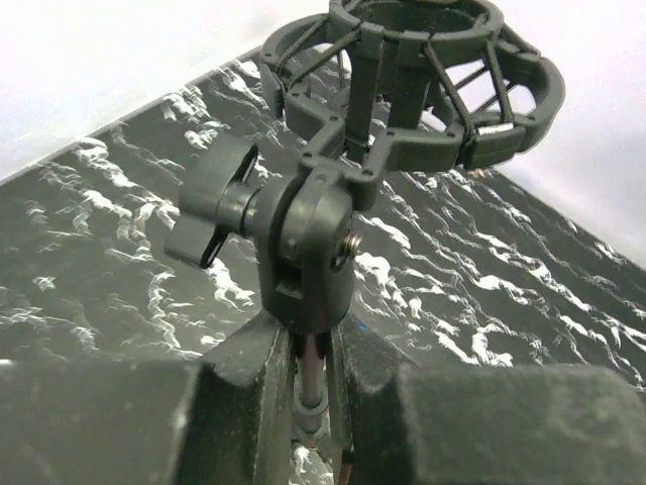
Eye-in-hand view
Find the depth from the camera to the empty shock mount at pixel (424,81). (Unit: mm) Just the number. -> 122
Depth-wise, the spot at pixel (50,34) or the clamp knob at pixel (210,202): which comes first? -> clamp knob at pixel (210,202)
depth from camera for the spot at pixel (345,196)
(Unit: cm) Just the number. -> 8.4
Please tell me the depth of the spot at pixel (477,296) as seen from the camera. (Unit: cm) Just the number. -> 45.2
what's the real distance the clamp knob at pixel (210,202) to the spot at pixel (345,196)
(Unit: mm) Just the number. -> 32
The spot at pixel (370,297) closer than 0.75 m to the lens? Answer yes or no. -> yes
